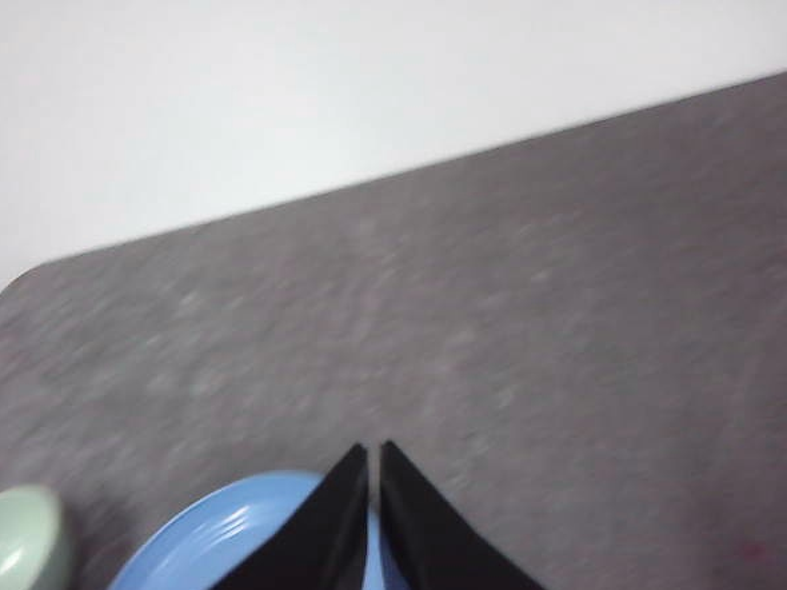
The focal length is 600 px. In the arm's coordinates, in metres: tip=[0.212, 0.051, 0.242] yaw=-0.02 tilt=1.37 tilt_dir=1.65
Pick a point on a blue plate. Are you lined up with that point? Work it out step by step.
Blue plate: pixel (210, 537)
Spot straight below the gripper: below the image
Offset right in the image: about -0.203 m
Offset up in the image: about 0.170 m
Image right, in the arm's axes = (cos(yaw), sin(yaw)) = (cos(-0.02), sin(-0.02)) = (1.000, -0.020)
Image up, in the arm's axes = (-sin(yaw), cos(yaw)) = (0.020, 1.000)
Move = offset right * image right + offset up * image up = -0.203 * (1.000, -0.020) + 0.170 * (0.020, 1.000) = (-0.200, 0.174) m
New position = tip + move = (0.212, 0.051) + (-0.200, 0.174) = (0.012, 0.225) m
Distance to move = sqrt((-0.200)^2 + 0.174^2) = 0.265 m
Lined up (within 0.02 m)? 0.265 >= 0.02, so no
